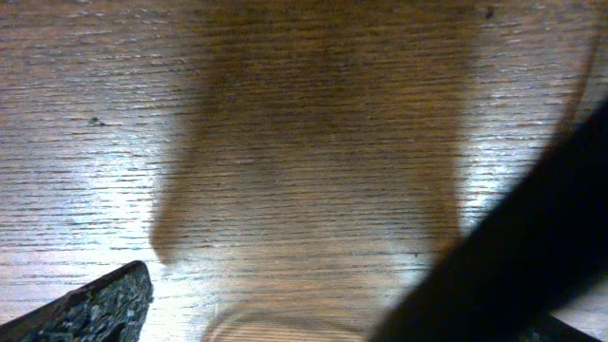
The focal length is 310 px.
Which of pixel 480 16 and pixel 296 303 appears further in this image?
pixel 296 303

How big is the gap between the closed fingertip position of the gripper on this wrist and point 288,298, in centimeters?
1.7

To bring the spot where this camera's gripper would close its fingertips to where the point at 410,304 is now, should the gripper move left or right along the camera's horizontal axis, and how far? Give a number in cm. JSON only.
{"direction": "right", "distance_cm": 3.8}

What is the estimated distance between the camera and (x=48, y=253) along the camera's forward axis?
0.335ft

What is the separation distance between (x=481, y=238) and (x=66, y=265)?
0.13 m

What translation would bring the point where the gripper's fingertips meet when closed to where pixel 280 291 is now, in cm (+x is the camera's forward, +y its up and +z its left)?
(1.0, -0.7, 0.7)

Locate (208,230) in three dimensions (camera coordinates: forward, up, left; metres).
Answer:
(0.091, -0.017, 0.028)

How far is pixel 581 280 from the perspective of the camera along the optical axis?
0.308 feet

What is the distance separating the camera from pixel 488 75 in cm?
6.2

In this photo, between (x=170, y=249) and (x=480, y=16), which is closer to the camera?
(x=480, y=16)

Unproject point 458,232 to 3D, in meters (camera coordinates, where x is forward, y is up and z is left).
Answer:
(0.086, -0.017, -0.043)

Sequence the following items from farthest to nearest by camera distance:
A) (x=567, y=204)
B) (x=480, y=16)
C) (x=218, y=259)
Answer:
(x=218, y=259), (x=567, y=204), (x=480, y=16)

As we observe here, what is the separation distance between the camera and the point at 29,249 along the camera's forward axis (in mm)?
101

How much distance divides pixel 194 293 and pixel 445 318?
0.09 m

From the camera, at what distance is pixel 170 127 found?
0.07 metres

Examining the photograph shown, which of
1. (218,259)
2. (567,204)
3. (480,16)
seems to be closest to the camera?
(480,16)

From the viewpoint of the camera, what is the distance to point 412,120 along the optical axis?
68mm

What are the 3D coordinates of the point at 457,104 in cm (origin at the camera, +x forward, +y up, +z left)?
(6.6, 1.4, -3.3)

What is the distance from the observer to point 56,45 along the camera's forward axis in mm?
64

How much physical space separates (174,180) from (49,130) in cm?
3.2

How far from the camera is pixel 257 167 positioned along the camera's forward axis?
78mm

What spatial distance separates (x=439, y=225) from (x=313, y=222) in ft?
0.11

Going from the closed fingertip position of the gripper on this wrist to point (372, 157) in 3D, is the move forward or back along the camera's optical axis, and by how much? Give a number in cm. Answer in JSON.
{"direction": "back", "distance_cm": 2.1}

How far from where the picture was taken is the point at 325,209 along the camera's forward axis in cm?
8.4

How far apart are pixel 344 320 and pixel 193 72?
3.86 inches

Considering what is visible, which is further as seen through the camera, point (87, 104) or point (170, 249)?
point (170, 249)

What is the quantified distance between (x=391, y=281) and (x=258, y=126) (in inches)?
2.61
